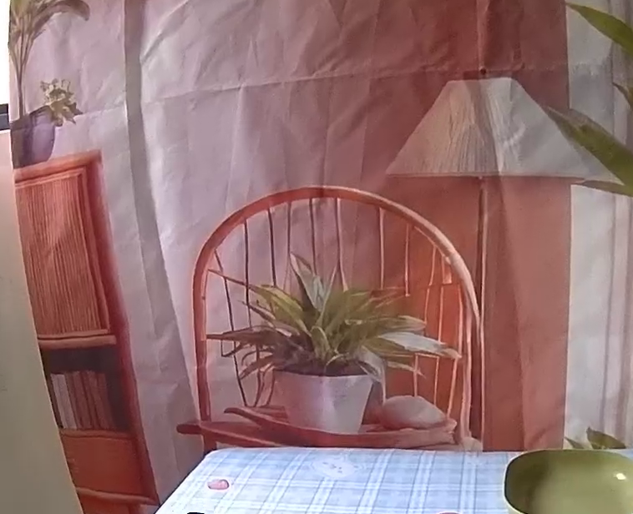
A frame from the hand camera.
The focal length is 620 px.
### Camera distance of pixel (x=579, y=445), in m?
0.727 m.

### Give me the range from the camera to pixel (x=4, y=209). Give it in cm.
102.8 cm.

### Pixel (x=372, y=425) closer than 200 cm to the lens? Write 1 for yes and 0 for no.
1

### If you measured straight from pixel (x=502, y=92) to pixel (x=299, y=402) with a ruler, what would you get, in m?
0.477 m.

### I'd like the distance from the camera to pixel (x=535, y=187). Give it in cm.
68.7 cm.

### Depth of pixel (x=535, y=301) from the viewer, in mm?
713 mm.

